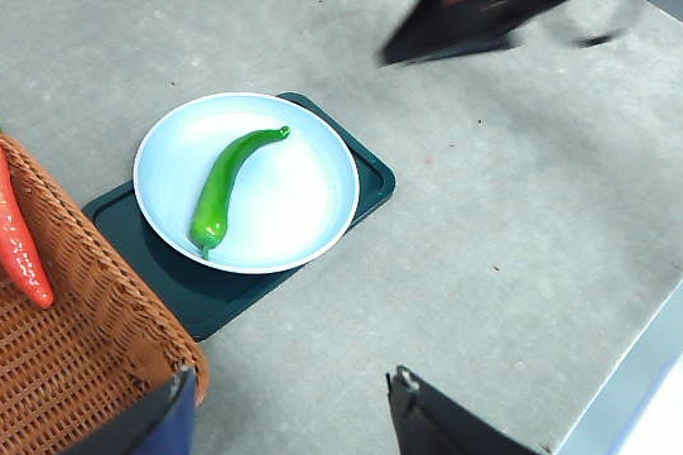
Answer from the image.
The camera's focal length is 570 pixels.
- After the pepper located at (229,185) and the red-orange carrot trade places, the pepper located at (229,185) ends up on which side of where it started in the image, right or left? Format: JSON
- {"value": "left"}
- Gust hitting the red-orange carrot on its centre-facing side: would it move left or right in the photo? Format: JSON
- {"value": "left"}
